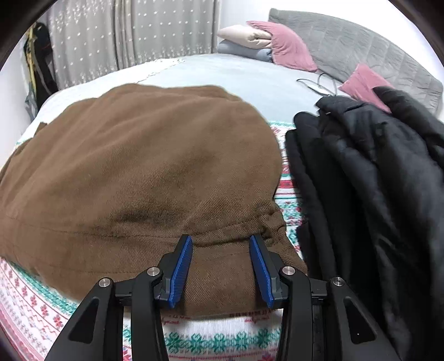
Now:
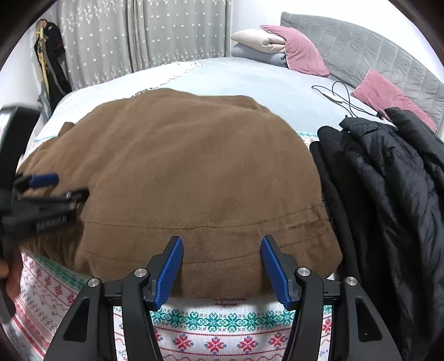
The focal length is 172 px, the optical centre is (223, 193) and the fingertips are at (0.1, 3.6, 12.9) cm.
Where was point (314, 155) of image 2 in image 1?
[288, 145]
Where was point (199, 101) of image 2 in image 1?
[163, 93]
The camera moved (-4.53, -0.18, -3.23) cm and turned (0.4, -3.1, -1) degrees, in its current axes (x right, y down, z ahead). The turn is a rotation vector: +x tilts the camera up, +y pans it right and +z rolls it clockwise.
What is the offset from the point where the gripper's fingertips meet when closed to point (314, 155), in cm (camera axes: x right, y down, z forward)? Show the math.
Same point in image 1: (288, 145)
Lens distortion: too large to triangulate
Estimated depth ≈ 25.8 cm
Right of the camera ≈ 15.5 cm
Down from the camera ≈ -6.4 cm
From the fingertips = (right, down, depth) - fingertips = (15.5, -6.4, 25.8) - (0.1, 3.6, 12.9) = (15.4, -10.0, 12.9) cm
Would closing now pinch that exact spot? no
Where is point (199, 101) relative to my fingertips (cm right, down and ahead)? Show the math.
Same point in image 1: (163, 93)
Lens distortion: too large to triangulate
Estimated depth ≈ 27.5 cm
Right of the camera ≈ -4.2 cm
Down from the camera ≈ -16.4 cm
From the fingertips = (right, down, depth) - fingertips = (-4.2, -16.4, 27.5) - (0.1, 3.6, 12.9) = (-4.3, -20.0, 14.6) cm
Would closing now pinch that exact spot? no
